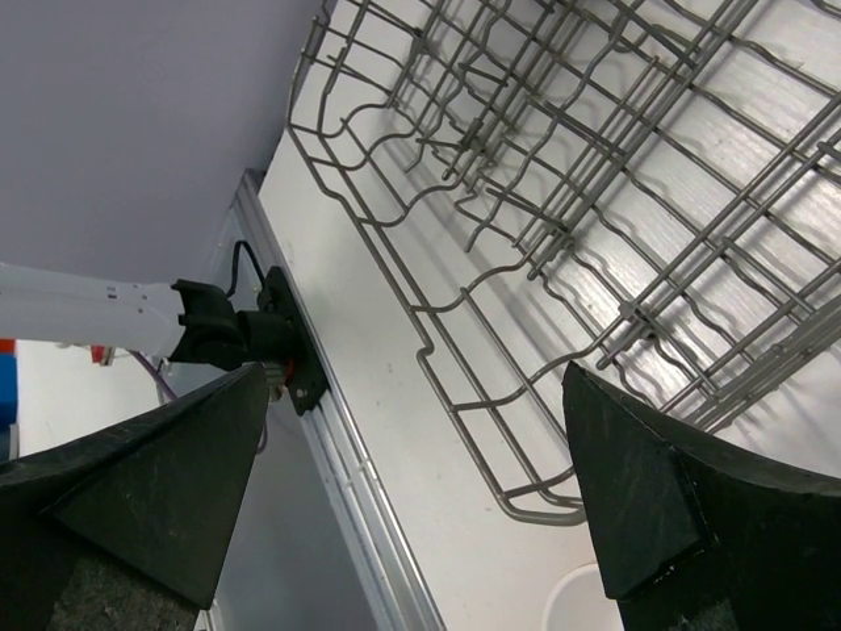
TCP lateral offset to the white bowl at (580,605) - Right: 9.1 cm
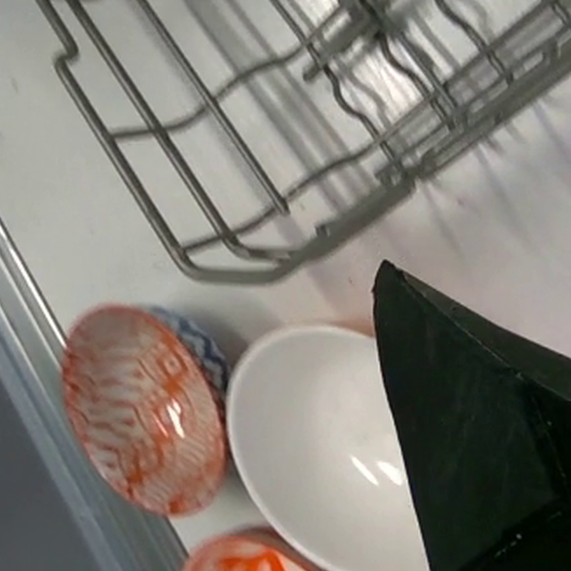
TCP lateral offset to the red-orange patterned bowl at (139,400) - Left: 3.1 cm
